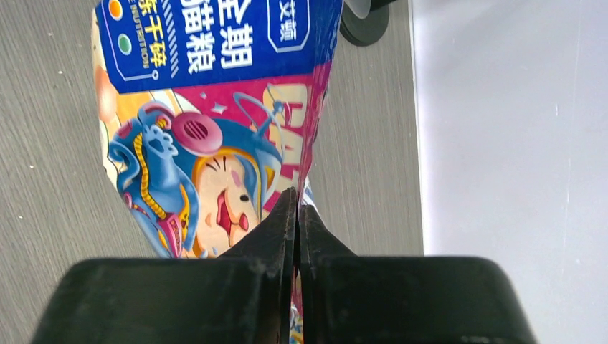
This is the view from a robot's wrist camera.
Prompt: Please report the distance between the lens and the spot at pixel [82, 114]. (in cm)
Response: 31.2 cm

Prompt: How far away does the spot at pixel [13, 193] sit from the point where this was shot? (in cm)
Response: 29.1 cm

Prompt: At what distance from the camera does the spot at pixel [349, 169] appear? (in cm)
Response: 52.4 cm

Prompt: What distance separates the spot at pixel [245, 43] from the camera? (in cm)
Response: 16.4 cm

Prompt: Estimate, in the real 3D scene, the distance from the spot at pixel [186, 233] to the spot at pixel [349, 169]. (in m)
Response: 0.352 m

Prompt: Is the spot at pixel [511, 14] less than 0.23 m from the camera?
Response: no

